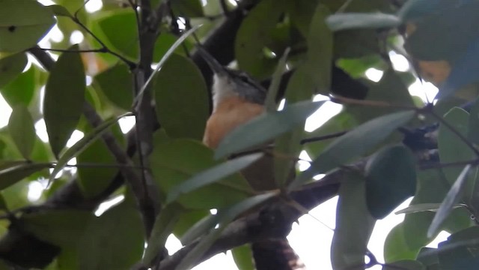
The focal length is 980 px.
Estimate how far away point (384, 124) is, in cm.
54.3
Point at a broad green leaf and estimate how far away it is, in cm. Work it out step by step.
Position in the image: (355, 144)
Edges: (290, 186), (413, 111)
Apparent size = √((413 - 290)² + (186 - 111)²) = 144 px
Real size ≈ 8.0 cm
Distance from the camera = focal length · real size / apparent size = 980 · 8.0 / 144 = 54.4 cm
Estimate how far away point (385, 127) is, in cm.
54.2
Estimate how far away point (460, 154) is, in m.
0.61
